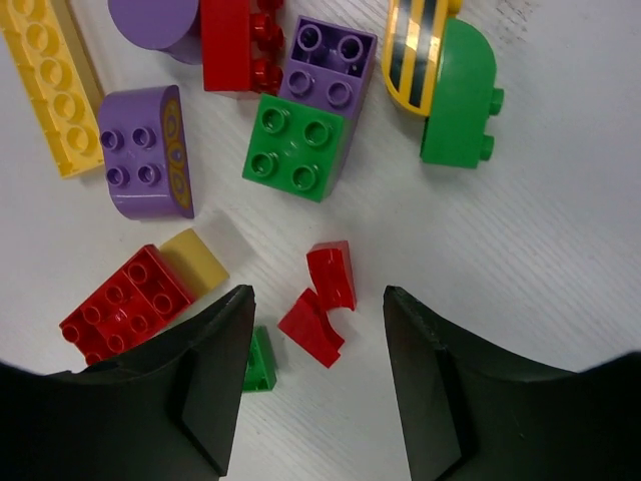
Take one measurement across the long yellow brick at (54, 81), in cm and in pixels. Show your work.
Physical size ≈ 3.5 cm
Endpoints: (26, 93), (92, 67)
Apparent size = √((92 − 26)² + (93 − 67)²) = 71 px
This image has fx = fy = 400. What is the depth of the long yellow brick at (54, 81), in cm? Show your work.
Depth = focal length × physical size ÷ apparent size = 400 × 3.5 ÷ 71 = 19.7 cm
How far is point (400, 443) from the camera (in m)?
0.200
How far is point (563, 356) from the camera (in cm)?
17.4
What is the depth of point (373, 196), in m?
0.175
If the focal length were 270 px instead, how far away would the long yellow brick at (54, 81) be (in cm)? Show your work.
Depth = focal length × physical size ÷ apparent size = 270 × 3.5 ÷ 71 = 13.3 cm
